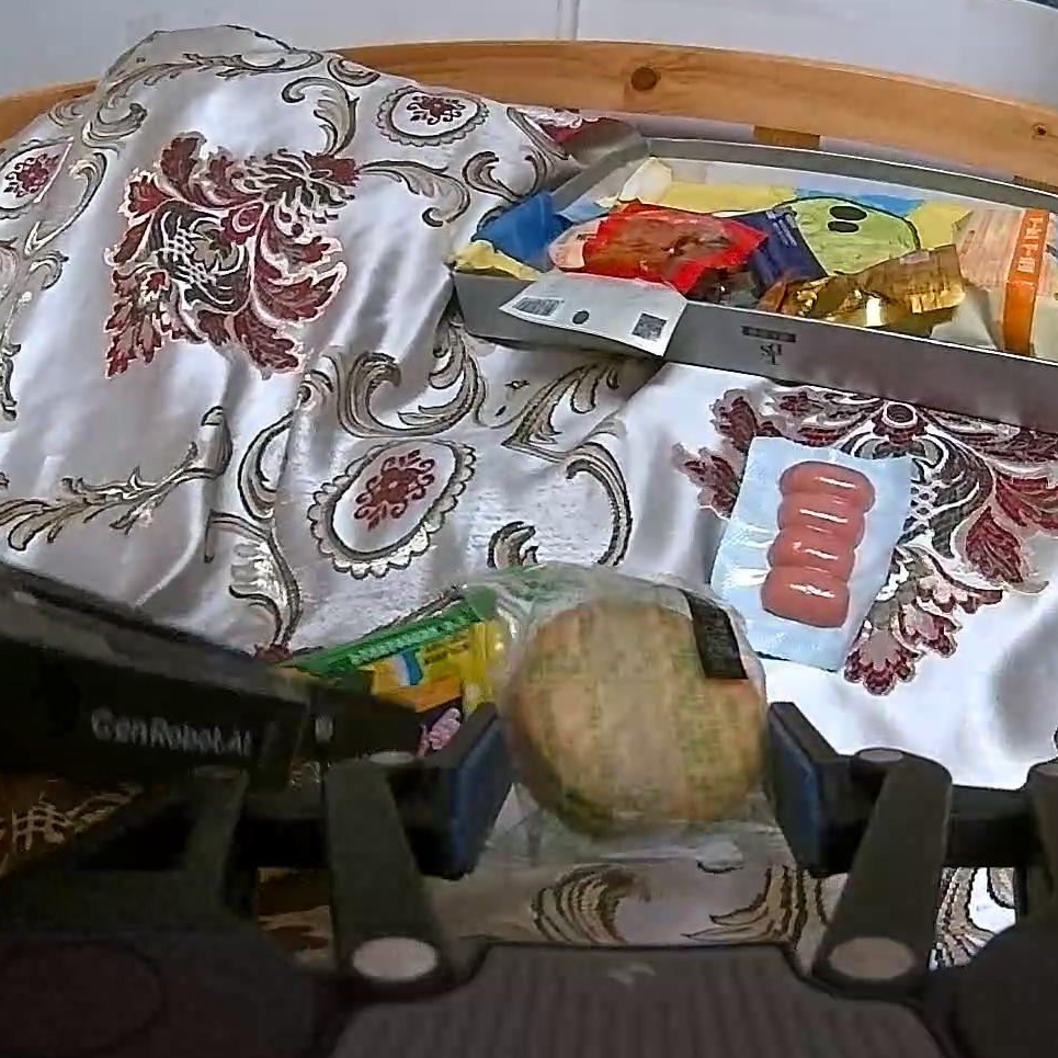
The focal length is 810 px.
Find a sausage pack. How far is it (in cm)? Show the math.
Position in the image: (818, 520)
Opposite edges: (728, 524), (888, 573)
Size in pixels = sqrt((888 - 728)^2 + (573 - 524)^2) = 167 px
Physical size: about 6.1 cm
Distance = focal length * physical size / size in pixels = 810 * 6.1 / 167 = 29.6 cm
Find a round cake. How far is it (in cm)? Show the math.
Position in the image: (623, 732)
Opposite edges: (510, 726), (763, 700)
Size in pixels = sqrt((763 - 510)^2 + (726 - 700)^2) = 254 px
Physical size: about 4.0 cm
Distance = focal length * physical size / size in pixels = 810 * 4.0 / 254 = 12.8 cm
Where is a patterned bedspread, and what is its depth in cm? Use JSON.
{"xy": [166, 361], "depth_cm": 31.6}
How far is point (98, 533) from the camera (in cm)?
27.2
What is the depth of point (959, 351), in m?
0.302
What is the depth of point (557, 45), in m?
0.533
